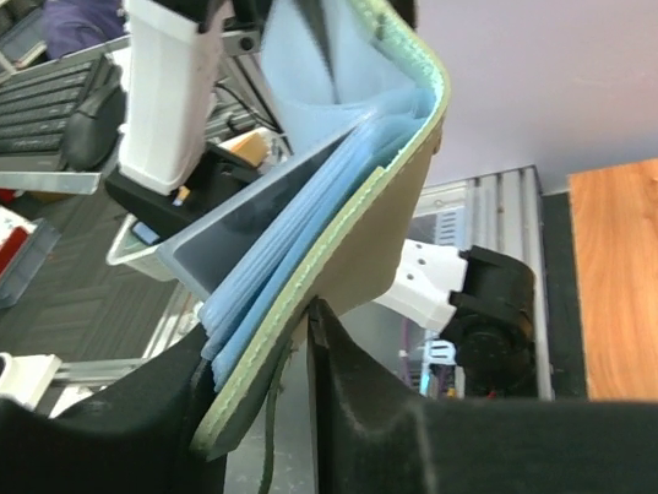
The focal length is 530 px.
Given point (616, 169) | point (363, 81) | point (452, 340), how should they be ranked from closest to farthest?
point (363, 81), point (452, 340), point (616, 169)

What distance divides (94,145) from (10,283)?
3.097 metres

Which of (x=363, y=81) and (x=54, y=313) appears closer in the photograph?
(x=363, y=81)

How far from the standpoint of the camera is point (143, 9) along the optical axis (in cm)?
30.2

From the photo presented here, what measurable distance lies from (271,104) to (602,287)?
1.494 feet

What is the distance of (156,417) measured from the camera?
6.7cm

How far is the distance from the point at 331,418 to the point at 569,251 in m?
0.618

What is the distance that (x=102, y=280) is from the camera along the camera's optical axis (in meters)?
2.745

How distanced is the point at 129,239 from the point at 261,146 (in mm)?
282

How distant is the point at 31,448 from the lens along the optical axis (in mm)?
37

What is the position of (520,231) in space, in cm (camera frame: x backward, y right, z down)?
(-66.4, 23.4, -2.0)

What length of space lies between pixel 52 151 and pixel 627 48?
2.079 feet

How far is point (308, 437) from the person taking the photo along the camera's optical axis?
0.590 meters

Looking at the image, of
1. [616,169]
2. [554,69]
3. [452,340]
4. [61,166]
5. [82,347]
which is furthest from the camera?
[82,347]

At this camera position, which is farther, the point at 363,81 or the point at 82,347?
the point at 82,347

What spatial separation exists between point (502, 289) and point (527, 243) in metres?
0.225

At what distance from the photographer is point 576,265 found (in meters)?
0.604

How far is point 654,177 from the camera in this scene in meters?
0.629

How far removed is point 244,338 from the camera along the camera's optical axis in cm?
8.7

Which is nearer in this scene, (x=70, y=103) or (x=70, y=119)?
(x=70, y=119)

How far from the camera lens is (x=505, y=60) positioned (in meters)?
0.625

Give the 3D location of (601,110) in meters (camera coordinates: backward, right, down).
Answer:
(-0.647, 0.324, -0.163)

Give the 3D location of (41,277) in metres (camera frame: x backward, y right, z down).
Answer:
(-3.140, -1.783, 0.190)
